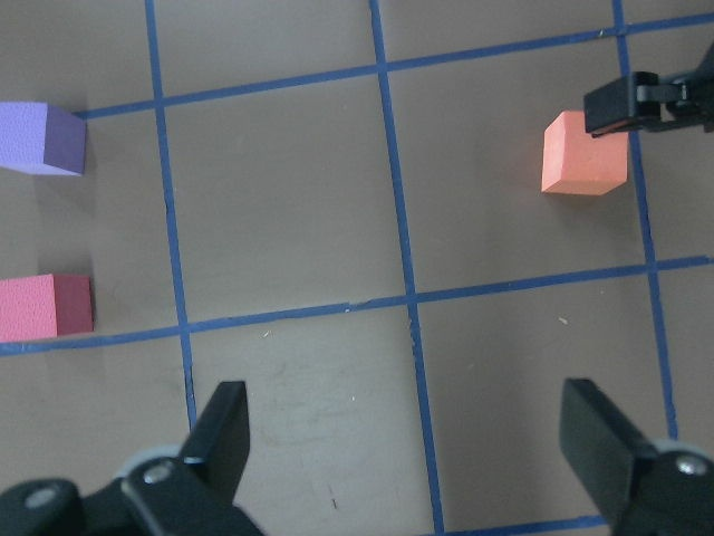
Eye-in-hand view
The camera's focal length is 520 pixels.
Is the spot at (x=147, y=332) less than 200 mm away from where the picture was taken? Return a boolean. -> false
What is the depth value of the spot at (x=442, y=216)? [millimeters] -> 529
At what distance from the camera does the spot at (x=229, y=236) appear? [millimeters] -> 544
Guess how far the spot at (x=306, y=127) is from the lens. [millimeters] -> 541
